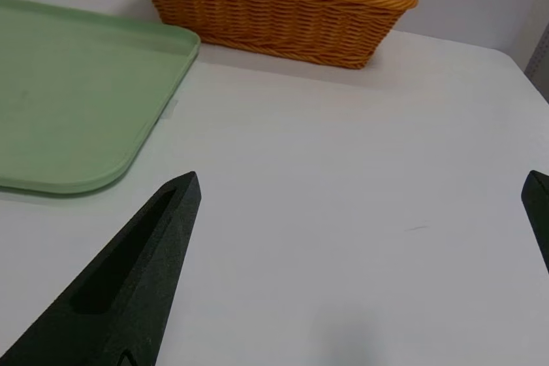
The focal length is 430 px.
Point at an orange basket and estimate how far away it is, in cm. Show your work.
Location: (318, 15)
Edge pixels: (160, 16), (400, 16)
Span in pixels = 400 - 160 = 240 px
Physical span: about 24.9 cm
Depth = focal length * physical span / span in pixels = 430 * 24.9 / 240 = 44.6 cm
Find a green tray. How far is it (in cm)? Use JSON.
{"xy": [40, 82], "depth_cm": 34.3}
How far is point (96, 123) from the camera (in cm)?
31.4
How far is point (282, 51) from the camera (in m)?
0.461
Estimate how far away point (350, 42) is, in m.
0.442
